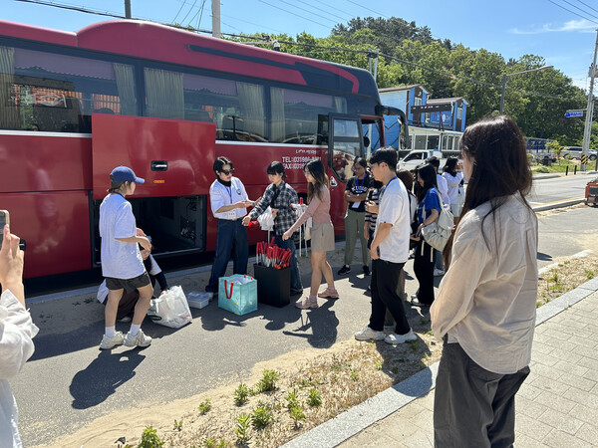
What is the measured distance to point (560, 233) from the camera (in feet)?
36.8

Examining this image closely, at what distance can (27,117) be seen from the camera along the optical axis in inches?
211

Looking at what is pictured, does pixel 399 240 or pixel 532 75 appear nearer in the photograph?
pixel 399 240

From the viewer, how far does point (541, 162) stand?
48094 mm

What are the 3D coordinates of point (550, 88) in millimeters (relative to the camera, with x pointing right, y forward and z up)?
(41538, 67688, 22455)

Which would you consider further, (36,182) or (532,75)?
(532,75)

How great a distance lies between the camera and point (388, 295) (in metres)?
4.29

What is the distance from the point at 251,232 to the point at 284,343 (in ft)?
12.5

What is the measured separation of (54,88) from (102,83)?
616mm

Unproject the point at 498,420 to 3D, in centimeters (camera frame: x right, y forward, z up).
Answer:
(102, 209, -100)

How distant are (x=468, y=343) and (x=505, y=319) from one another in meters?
0.20

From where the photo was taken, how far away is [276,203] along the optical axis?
5824 mm

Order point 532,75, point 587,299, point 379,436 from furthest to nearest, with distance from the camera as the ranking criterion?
point 532,75, point 587,299, point 379,436

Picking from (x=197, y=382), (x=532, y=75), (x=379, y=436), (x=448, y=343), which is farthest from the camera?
(x=532, y=75)

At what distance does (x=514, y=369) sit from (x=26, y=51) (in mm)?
6364

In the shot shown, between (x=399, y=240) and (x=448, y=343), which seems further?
(x=399, y=240)

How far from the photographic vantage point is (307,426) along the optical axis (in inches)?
118

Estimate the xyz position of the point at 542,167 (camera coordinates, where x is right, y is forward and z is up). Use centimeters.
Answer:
(2438, 4103, 563)

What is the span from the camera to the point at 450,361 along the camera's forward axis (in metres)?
2.03

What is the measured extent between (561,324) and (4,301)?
18.2 ft

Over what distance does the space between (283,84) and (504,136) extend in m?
6.61

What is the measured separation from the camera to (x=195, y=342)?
4508 millimetres

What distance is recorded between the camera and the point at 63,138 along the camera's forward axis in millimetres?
5598
